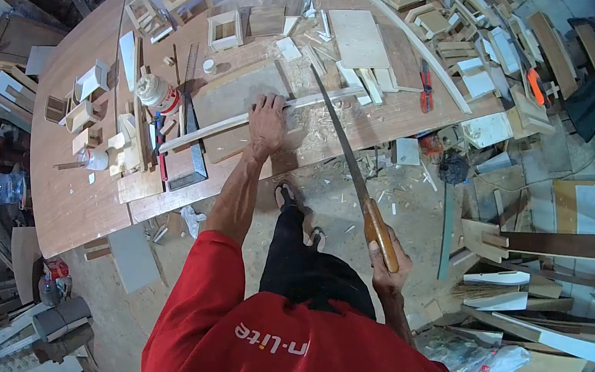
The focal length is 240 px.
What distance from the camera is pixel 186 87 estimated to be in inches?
22.39

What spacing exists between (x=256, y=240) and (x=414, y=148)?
3.450 ft

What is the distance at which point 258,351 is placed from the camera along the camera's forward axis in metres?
0.190

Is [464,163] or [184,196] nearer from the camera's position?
[184,196]

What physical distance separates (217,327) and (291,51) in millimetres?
620

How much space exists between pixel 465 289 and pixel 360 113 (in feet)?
5.040

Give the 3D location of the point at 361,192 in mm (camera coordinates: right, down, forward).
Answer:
(118, 11, 427)

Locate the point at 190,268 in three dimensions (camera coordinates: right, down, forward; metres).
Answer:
(-0.153, 0.117, 0.299)

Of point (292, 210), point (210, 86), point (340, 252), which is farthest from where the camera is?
point (340, 252)

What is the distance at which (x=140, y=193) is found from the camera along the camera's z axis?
1.842ft

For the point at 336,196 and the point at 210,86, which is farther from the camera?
the point at 336,196

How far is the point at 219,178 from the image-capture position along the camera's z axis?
0.559 meters

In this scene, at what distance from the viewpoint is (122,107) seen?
1.925 feet

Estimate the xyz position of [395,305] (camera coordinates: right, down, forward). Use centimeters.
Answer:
(18.3, 21.6, 36.8)

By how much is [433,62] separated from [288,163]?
52.9 centimetres

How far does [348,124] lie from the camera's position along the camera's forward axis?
55.1cm

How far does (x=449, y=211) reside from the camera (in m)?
1.273

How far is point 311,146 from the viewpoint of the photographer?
1.811ft

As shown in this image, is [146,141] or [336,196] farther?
[336,196]

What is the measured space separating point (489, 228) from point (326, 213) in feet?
3.279

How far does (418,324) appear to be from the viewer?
1.265 metres

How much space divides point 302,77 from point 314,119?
121mm

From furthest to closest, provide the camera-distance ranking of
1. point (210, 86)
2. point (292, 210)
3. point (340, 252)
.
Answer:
point (340, 252) → point (292, 210) → point (210, 86)
